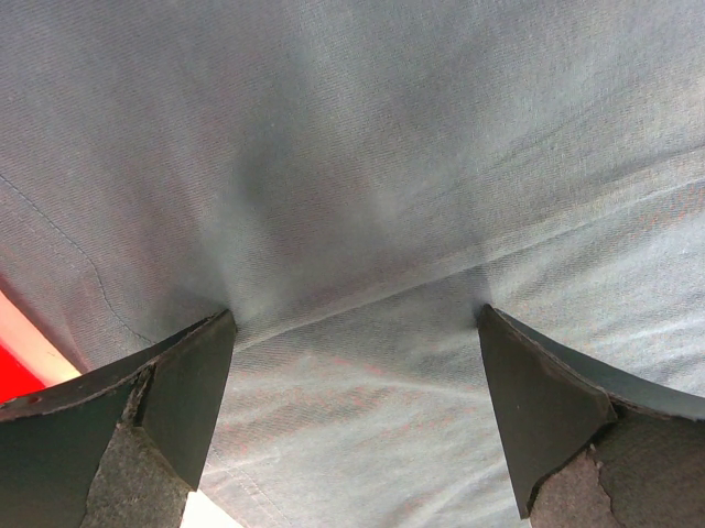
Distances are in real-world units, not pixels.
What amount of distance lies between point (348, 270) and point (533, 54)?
0.270 feet

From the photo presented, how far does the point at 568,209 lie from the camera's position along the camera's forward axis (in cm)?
13.3

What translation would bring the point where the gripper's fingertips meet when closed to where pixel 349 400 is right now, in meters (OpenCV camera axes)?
(-0.002, 0.039, 0.032)

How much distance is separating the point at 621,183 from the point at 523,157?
0.105 ft

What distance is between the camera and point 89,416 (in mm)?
70

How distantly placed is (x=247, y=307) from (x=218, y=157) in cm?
5.5

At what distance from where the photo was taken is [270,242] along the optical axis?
0.461 feet

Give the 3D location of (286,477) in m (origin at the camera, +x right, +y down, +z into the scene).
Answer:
(-0.035, 0.105, 0.212)

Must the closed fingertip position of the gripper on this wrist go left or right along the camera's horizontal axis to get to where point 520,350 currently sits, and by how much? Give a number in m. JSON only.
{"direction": "right", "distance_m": 0.044}

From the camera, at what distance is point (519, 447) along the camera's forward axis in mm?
112

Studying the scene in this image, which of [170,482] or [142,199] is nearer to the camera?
[170,482]

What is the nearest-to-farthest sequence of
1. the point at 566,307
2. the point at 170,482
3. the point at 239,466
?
the point at 170,482 → the point at 566,307 → the point at 239,466

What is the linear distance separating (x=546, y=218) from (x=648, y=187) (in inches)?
1.19

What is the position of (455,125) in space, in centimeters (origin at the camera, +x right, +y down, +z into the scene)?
(2.7, -3.9, 12.0)

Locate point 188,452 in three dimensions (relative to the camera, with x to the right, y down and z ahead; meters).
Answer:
(-0.044, 0.048, 0.110)

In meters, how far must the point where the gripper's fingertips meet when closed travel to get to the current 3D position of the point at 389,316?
0.015

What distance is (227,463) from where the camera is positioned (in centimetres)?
20.6

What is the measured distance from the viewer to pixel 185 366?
0.108 metres

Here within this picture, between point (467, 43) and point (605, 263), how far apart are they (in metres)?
0.086

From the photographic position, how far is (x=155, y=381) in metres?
0.093

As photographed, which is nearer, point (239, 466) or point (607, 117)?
point (607, 117)

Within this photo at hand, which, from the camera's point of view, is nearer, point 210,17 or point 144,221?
point 210,17

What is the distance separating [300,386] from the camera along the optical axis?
17.7 centimetres

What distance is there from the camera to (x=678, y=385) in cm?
17.5

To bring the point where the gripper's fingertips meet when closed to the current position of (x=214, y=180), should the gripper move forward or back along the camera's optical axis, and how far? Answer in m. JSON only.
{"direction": "back", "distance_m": 0.020}

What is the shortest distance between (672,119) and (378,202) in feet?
0.278

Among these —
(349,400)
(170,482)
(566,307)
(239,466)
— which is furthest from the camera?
(239,466)
